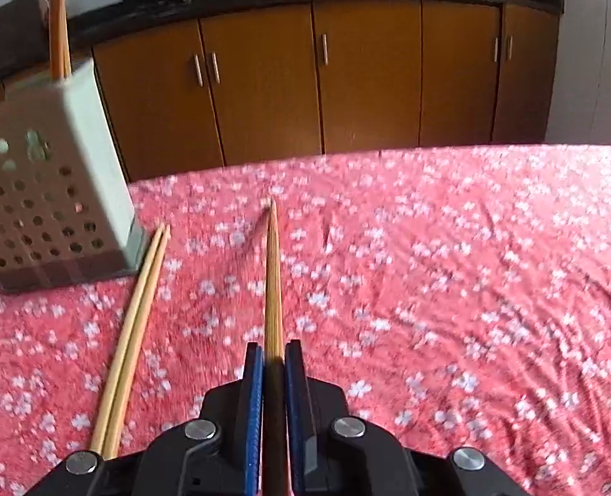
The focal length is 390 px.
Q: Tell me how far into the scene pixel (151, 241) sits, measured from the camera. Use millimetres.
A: 282
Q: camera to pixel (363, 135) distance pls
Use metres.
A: 1.481
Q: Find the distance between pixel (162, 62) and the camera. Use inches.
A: 44.6
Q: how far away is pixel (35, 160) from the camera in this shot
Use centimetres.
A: 18.3
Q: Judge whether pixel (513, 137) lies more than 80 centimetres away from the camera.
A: yes
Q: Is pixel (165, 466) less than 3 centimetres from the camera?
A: no
